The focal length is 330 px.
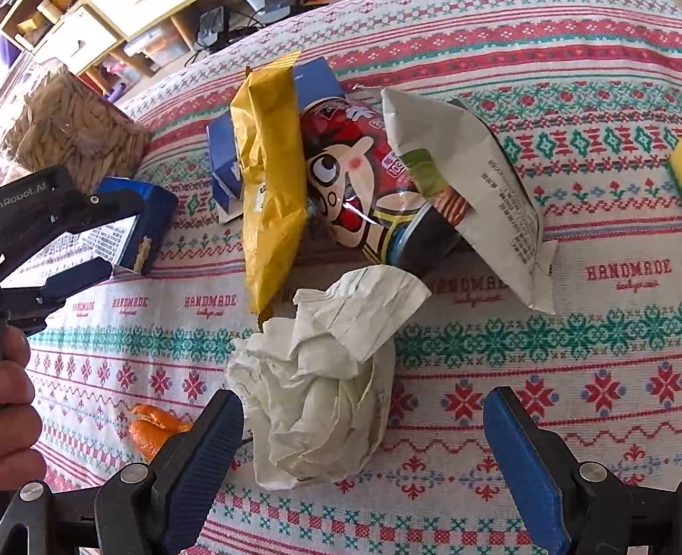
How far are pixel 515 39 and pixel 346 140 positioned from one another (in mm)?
138

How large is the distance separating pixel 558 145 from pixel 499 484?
0.531ft

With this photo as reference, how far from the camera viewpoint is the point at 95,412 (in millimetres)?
221

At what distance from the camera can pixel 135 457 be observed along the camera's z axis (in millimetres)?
189

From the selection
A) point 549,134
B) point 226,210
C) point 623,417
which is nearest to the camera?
point 623,417

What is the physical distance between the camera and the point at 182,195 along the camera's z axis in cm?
24.4

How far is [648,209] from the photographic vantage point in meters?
0.127

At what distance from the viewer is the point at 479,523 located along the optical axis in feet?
0.370

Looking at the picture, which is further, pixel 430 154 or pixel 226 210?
pixel 226 210

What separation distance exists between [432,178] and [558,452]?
87 mm

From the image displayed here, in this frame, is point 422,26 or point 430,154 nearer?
point 430,154

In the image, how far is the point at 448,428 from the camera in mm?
134

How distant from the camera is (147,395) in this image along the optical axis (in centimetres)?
20.3

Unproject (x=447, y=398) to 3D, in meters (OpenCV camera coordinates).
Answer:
(0.044, 0.051, 0.139)

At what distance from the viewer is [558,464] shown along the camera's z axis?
65mm

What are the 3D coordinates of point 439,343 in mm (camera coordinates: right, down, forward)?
(42, 29, 149)

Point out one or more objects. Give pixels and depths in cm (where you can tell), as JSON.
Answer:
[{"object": "cartoon snack bag", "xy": [359, 184], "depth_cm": 13.3}, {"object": "white wrapper", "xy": [475, 184], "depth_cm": 10.8}, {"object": "yellow wrapper", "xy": [270, 194], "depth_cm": 14.3}, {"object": "crumpled white paper", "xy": [322, 379]}]

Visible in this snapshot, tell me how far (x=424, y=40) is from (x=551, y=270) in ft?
0.533
